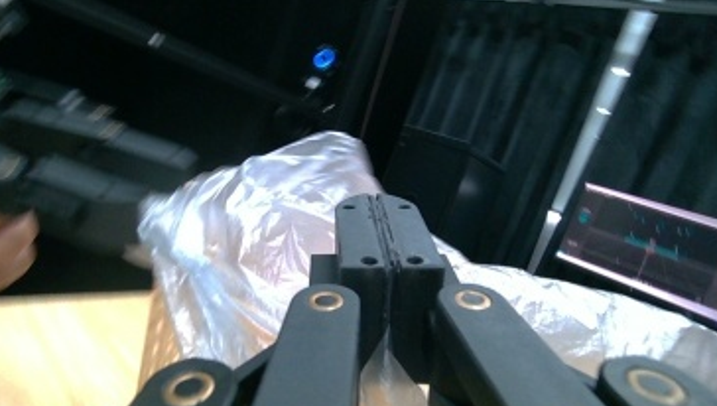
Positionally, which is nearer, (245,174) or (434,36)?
(245,174)

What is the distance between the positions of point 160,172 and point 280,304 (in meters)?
0.114

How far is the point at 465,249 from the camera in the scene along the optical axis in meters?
2.019

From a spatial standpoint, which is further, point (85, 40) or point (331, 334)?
point (85, 40)

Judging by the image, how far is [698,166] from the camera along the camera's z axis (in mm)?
1831

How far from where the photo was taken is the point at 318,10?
150.1 cm

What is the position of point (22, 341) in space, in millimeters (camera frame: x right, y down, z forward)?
(-344, 142, 417)

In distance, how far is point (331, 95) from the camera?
5.344 ft

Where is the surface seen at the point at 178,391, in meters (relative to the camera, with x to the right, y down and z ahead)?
(-0.023, 0.024, 0.053)

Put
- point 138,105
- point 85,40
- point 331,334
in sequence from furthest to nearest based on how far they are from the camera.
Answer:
point 138,105 → point 85,40 → point 331,334

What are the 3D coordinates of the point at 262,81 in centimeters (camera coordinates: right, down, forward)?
(-33.5, -42.3, 147.0)

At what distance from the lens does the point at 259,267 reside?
0.365ft

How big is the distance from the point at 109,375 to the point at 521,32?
2413mm

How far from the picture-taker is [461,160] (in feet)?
5.426

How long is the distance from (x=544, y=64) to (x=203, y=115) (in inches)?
67.59

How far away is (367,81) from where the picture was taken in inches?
62.87

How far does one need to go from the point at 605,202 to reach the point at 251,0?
1.584 meters

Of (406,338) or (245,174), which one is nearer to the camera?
(406,338)

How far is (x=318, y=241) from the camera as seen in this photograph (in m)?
0.119

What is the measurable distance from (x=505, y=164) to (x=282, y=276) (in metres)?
2.282

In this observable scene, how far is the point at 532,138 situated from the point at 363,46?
109.2cm

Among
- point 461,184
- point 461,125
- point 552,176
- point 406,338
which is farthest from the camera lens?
point 461,125

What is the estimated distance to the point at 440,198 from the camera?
5.564 ft
